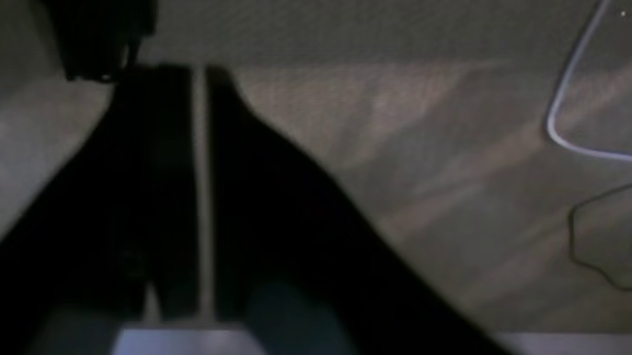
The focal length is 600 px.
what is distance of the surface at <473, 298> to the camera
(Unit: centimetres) approximately 113.8 cm
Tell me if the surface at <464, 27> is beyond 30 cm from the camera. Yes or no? yes
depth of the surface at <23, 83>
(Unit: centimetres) approximately 69.5 cm
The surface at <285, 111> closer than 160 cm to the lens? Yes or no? yes
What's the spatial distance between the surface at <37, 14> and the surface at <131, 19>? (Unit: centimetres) approximately 12.1 cm
